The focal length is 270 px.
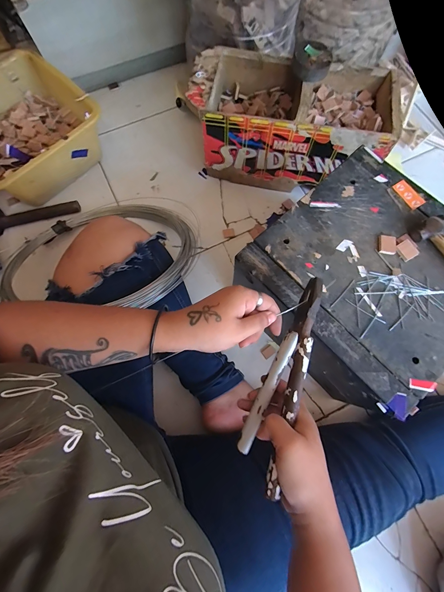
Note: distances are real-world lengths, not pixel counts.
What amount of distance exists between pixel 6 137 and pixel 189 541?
80.5 centimetres

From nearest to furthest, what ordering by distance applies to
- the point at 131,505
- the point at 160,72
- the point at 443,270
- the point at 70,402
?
1. the point at 131,505
2. the point at 70,402
3. the point at 443,270
4. the point at 160,72

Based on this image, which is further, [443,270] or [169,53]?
[169,53]

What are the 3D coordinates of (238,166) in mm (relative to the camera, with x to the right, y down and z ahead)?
(35, -277, 580)

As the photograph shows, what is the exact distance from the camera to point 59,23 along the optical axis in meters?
0.56

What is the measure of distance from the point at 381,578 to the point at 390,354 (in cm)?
41.1

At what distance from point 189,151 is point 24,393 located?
0.64 m

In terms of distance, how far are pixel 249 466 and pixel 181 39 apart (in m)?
0.94

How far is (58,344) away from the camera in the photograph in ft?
0.84

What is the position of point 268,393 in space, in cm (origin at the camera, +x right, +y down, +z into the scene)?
(5.4, 11.2, 31.1)

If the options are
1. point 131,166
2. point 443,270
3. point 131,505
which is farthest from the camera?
point 131,166

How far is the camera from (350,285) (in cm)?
35.5

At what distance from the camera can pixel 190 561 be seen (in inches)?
7.23

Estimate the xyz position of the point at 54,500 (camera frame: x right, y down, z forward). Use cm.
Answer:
(-10.2, 12.4, 16.4)

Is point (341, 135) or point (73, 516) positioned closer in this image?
point (73, 516)

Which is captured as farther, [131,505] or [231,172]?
[231,172]

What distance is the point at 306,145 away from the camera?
0.51m

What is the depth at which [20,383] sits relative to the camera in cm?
19.5

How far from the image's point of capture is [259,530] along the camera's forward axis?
325 millimetres

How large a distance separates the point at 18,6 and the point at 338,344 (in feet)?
2.68

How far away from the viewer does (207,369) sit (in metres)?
0.46

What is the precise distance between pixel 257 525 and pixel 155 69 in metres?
0.99

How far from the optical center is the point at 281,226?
0.38m
